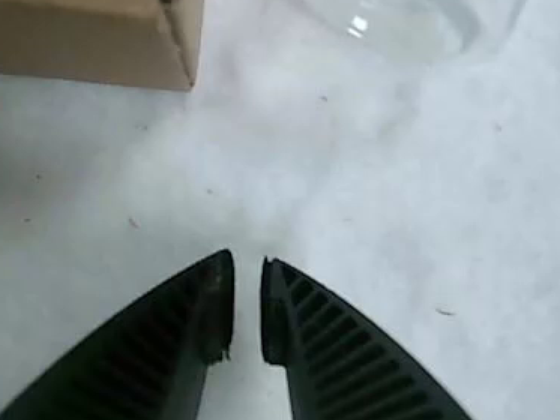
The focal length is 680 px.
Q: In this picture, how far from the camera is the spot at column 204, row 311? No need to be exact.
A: About 12 cm
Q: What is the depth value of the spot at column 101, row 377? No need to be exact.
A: About 10 cm
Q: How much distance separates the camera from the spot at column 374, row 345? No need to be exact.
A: About 11 cm
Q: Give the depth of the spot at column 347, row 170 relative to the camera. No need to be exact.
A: About 16 cm
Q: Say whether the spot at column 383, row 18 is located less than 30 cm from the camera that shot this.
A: Yes
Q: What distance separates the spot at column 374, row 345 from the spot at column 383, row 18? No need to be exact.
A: About 8 cm
